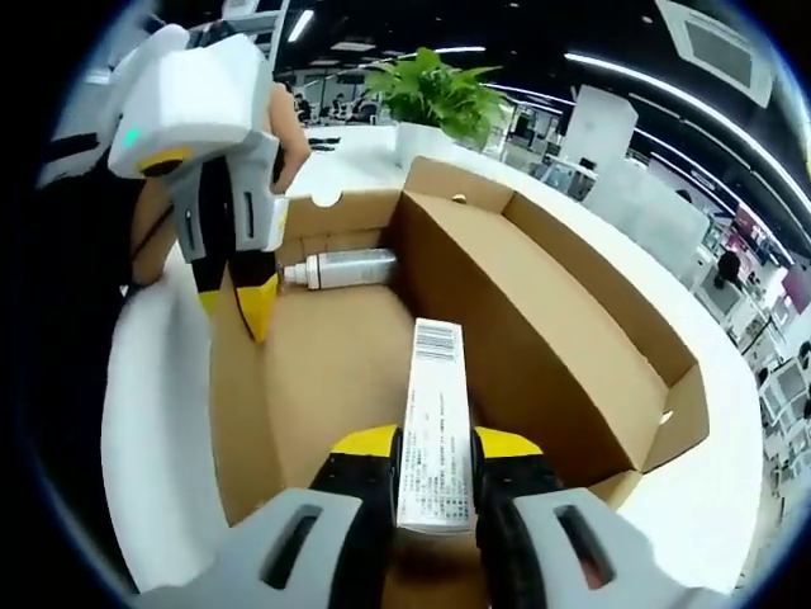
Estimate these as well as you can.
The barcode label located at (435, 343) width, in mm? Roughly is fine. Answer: approximately 21 millimeters
